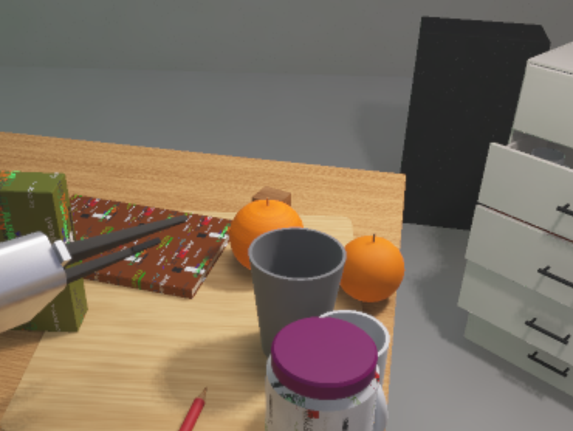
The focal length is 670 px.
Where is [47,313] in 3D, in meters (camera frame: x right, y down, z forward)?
(-0.231, 0.096, 0.643)

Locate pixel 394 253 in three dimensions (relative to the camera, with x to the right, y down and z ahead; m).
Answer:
(0.110, 0.040, 0.688)

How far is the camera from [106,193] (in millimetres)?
912

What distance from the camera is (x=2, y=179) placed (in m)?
0.60

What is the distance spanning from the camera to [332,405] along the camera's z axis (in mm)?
428

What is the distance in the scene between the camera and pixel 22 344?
63.8 centimetres

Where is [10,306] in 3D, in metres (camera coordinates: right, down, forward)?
(-0.171, 0.056, 0.411)

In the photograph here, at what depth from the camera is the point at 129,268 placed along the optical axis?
0.73 metres

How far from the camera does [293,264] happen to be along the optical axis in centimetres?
64.3

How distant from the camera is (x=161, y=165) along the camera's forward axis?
39.06 inches

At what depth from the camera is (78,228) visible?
0.80 metres

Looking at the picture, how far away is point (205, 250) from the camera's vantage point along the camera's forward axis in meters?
0.77
